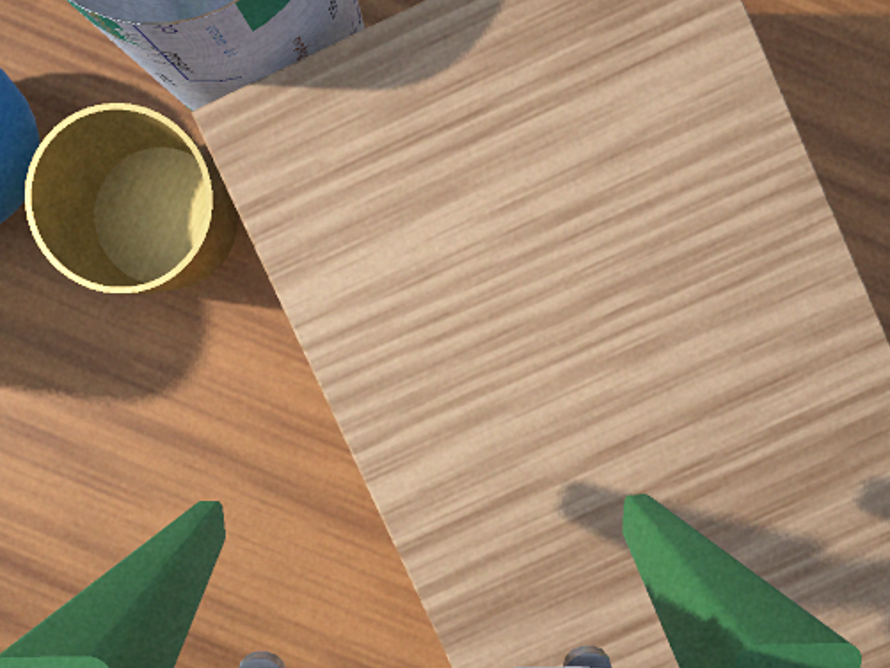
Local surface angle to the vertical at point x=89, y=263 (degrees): 4
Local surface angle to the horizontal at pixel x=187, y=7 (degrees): 46
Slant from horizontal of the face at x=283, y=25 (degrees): 90
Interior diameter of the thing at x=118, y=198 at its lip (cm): 5.4
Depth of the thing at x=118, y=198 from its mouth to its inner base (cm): 3.6
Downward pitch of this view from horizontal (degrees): 89
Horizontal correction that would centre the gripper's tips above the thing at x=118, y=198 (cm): 12.0
